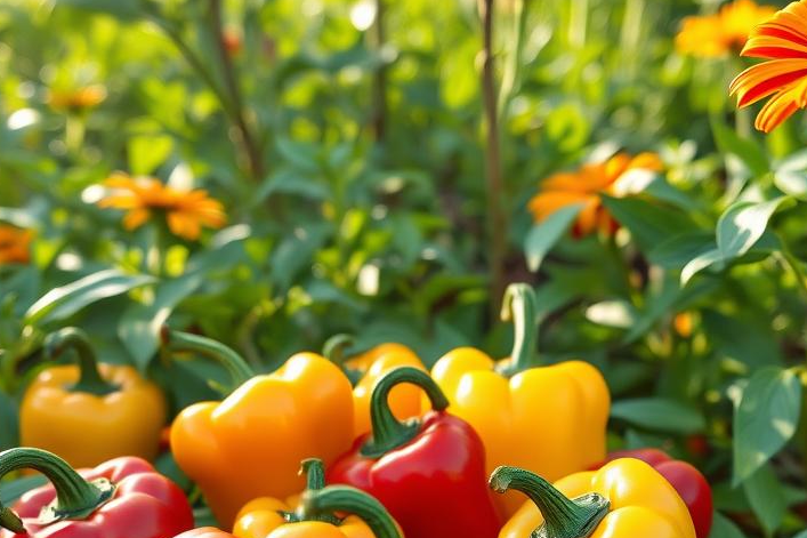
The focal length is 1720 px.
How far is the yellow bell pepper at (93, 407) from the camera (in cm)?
79.1
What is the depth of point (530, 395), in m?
0.716
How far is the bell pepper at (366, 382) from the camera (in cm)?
74.6
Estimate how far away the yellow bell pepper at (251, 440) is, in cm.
71.9
